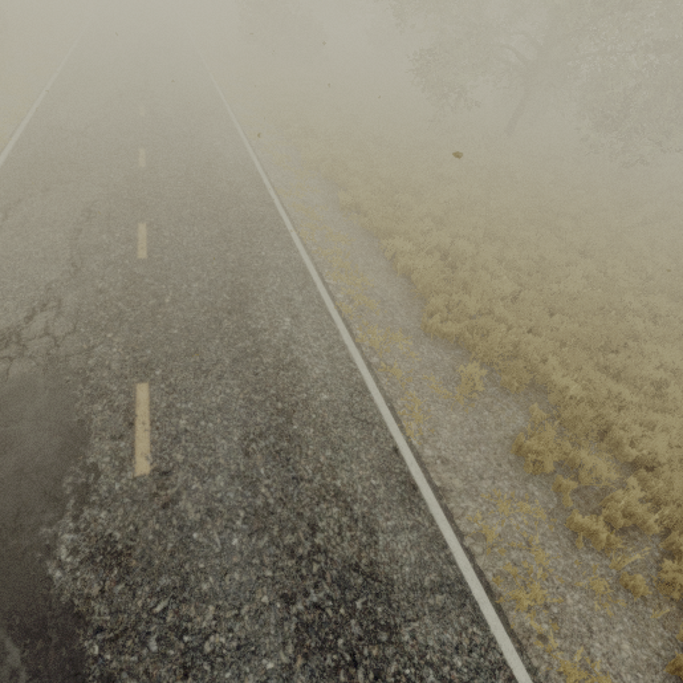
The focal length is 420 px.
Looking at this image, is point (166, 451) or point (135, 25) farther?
point (135, 25)

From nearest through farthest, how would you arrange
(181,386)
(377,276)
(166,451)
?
1. (166,451)
2. (181,386)
3. (377,276)

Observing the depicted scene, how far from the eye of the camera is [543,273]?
1212cm

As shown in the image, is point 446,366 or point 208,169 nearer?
point 446,366

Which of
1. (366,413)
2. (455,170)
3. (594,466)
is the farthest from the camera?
(455,170)

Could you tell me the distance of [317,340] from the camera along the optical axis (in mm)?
7887

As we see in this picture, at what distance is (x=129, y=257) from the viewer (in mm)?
8441

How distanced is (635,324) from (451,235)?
16.5 ft

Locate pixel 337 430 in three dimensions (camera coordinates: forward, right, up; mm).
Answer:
(6485, -79, -1304)

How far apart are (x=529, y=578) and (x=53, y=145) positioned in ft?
50.6

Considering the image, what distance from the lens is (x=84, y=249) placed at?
836 centimetres

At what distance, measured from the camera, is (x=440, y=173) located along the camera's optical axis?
16.2 metres

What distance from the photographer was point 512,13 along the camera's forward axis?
868 inches

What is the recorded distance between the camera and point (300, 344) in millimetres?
7684

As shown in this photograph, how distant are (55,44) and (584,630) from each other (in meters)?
32.7

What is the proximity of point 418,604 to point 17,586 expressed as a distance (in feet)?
13.7

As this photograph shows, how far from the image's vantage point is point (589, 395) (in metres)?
7.95

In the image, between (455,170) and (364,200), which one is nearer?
(364,200)

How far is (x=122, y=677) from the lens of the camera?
3.95m

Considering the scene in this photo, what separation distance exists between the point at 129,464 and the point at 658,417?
859 centimetres

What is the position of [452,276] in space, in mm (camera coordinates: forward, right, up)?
(10346, 2661, 1606)

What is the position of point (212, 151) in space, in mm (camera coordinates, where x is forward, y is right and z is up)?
(13720, -4391, 6476)
